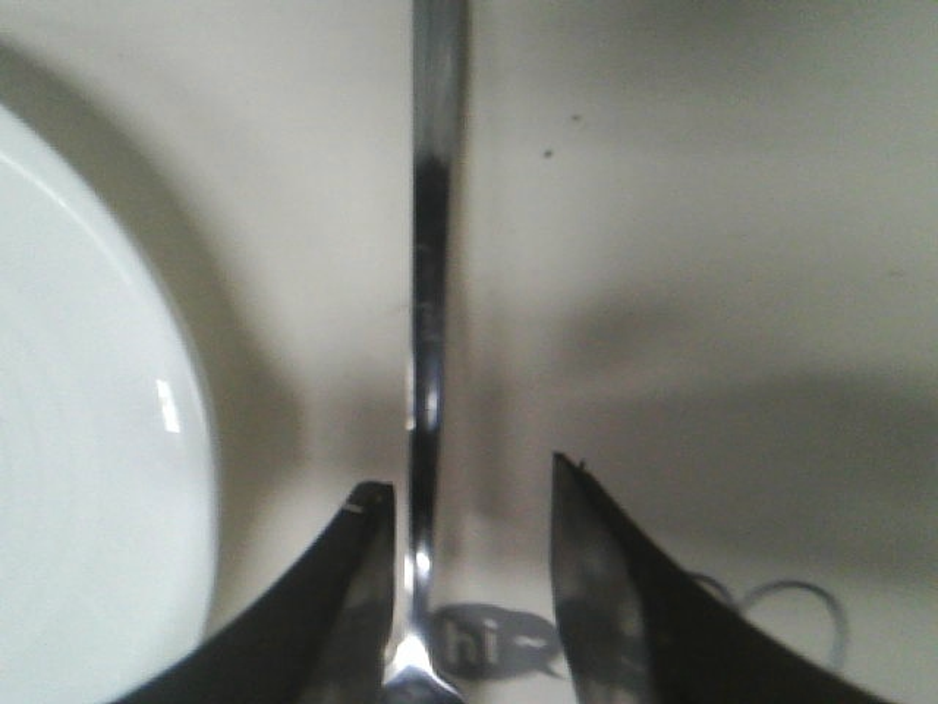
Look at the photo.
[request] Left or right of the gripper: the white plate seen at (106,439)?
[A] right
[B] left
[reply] B
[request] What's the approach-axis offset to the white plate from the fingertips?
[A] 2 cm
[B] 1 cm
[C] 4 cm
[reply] C
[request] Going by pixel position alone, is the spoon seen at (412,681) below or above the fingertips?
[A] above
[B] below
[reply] B
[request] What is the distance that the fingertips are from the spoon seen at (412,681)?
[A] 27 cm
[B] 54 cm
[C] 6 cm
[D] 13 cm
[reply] C
